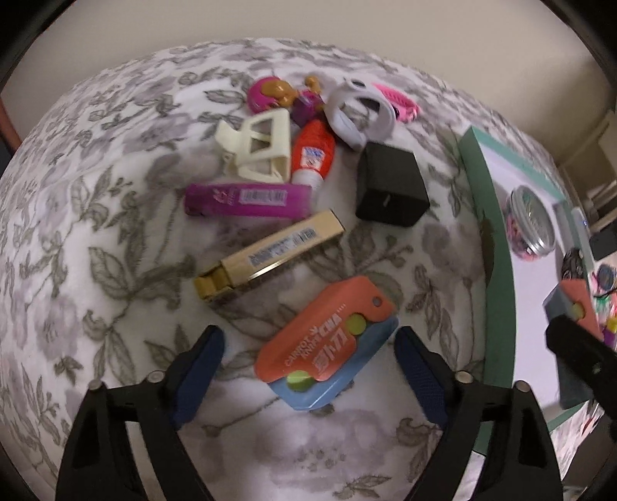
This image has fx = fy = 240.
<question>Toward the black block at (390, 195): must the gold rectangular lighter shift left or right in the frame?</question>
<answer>right</answer>
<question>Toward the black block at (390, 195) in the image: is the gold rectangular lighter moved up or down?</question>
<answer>up</answer>
